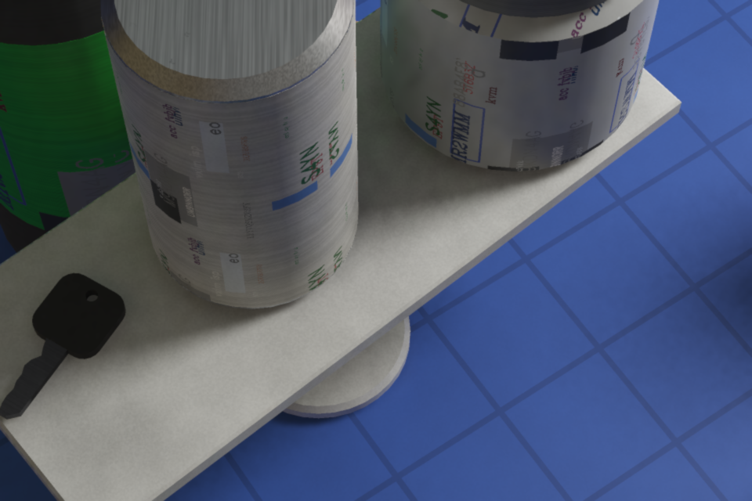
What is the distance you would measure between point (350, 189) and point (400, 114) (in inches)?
2.29

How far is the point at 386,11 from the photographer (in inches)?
21.31

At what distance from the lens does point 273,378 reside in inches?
21.07

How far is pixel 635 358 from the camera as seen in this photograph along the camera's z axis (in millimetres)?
644

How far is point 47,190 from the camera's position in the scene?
59.7 centimetres

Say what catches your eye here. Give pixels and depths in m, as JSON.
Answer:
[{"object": "key", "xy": [66, 334], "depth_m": 0.538}]

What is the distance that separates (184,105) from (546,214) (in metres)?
0.255

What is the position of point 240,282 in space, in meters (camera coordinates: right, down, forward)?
(-0.041, 0.010, 0.527)

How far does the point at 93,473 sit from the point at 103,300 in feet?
0.184

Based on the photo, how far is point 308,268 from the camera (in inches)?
20.89

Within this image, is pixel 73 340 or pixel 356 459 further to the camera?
pixel 356 459

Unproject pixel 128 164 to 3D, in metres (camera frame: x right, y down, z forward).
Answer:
(-0.082, -0.029, 0.589)

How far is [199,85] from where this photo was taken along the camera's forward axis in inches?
17.39

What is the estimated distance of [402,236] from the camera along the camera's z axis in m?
0.559

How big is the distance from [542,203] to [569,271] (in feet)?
0.330

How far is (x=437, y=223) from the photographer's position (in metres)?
0.562

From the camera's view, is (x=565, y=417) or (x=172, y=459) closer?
(x=172, y=459)

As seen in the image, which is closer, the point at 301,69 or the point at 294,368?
the point at 301,69
